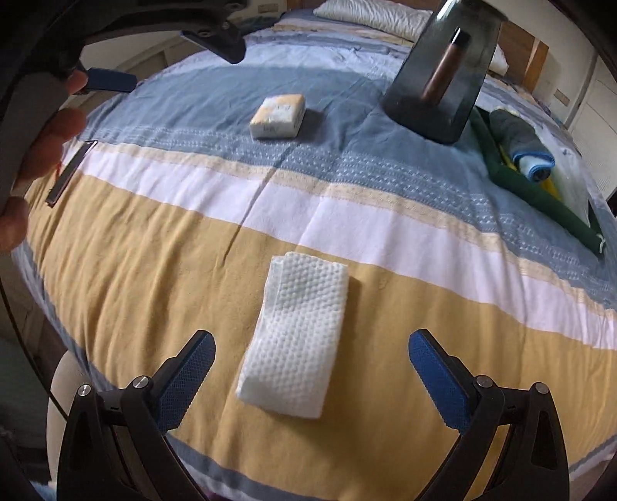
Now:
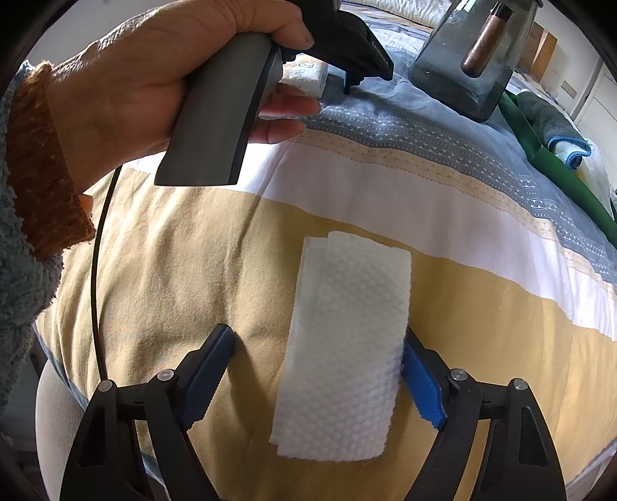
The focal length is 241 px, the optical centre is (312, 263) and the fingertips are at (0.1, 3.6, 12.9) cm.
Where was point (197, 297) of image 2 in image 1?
[192, 293]
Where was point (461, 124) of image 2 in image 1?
[418, 152]
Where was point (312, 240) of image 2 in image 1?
[276, 257]
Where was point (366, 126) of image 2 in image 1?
[329, 164]
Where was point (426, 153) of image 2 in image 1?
[376, 184]
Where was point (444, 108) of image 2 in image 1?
[407, 137]
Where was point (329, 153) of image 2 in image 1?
[295, 190]
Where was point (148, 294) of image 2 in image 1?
[160, 293]
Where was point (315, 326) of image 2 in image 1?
[273, 318]
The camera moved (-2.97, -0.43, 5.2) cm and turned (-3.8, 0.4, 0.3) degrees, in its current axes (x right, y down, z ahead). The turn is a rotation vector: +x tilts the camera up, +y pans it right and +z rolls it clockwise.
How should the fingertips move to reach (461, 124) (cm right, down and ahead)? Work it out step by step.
In image 1: (418, 152)
Lens distortion: too large to triangulate
Estimated depth: about 18.3 cm
Right of the camera: about 15.5 cm
Down from the camera: about -14.6 cm
Offset = (right, down, depth) - fingertips = (15.5, -14.6, 18.3) - (0.1, 3.6, 12.9) = (15.4, -18.2, 5.4) cm
Between the fingers? no
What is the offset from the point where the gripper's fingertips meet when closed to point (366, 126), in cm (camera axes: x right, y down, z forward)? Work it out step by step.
In image 1: (329, 164)
Lens distortion: too large to triangulate
Estimated depth: about 16.6 cm
Right of the camera: about 4.3 cm
Down from the camera: about -11.0 cm
Offset = (right, down, depth) - fingertips = (4.3, -11.0, 16.6) - (0.1, 3.6, 12.9) = (4.2, -14.6, 3.7) cm
Between the fingers? no
